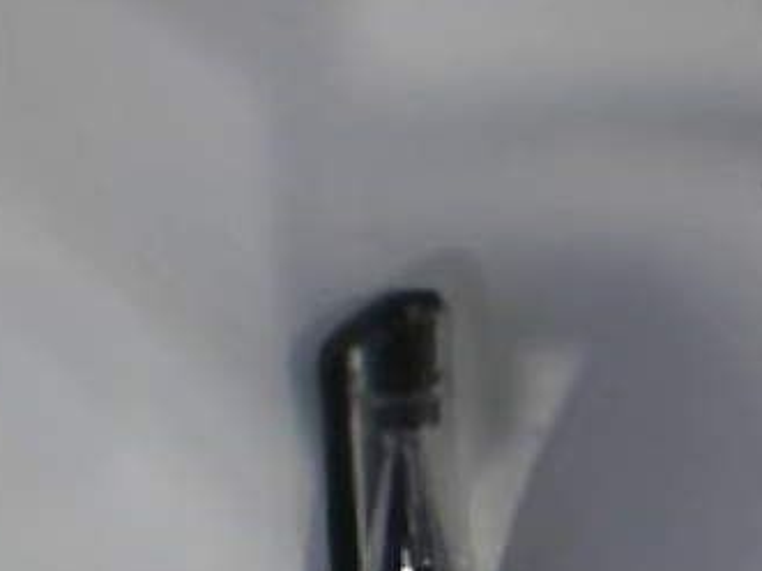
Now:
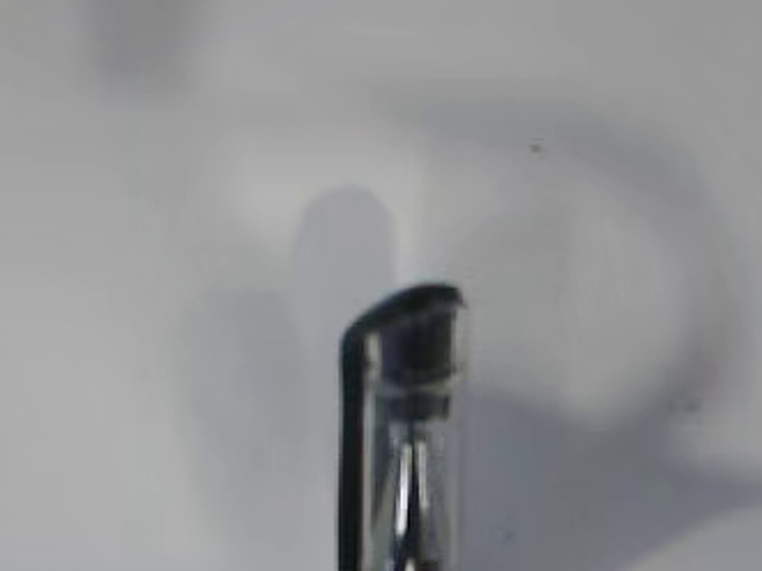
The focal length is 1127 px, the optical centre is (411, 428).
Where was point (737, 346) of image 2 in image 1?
[730, 109]
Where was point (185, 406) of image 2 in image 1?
[92, 364]
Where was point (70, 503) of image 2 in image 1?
[16, 502]
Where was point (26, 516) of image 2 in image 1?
out of view
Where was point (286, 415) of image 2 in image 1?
[204, 347]
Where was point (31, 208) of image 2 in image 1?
out of view
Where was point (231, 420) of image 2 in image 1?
[146, 368]
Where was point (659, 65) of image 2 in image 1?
out of view
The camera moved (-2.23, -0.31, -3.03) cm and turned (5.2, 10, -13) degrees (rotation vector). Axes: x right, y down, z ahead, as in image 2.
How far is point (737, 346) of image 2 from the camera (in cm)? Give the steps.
Same point in image 1: (730, 109)
Lens distortion: small
With the camera's turn undone = (730, 109) rotated by (-5.2, -10, 13) degrees = (571, 279)
Disparity in x = 571 - 737 = -166 px
Pixels from centre = 571 - 411 = 160 px
Depth = (focal length · move right - pixels from centre · move ahead) / disparity = (1127 · (-2.23) - 160 · (-3.03)) / (-166) = (-2513.21 - (-484.8)) / (-166) = -2028.41 / (-166) = 12.2 cm
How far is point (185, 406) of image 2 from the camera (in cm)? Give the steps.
Same point in image 1: (92, 364)
Lens distortion: small
With the camera's turn undone = (92, 364) rotated by (-5.2, -10, 13) degrees = (-118, 367)
Disparity in x = -118 - 185 = -303 px
Pixels from centre = -118 - 411 = -529 px
Depth = (focal length · move right - pixels from centre · move ahead) / disparity = (1127 · (-2.23) - (-529) · (-3.03)) / (-303) = (-2513.21 - 1602.87) / (-303) = -4116.08 / (-303) = 13.6 cm
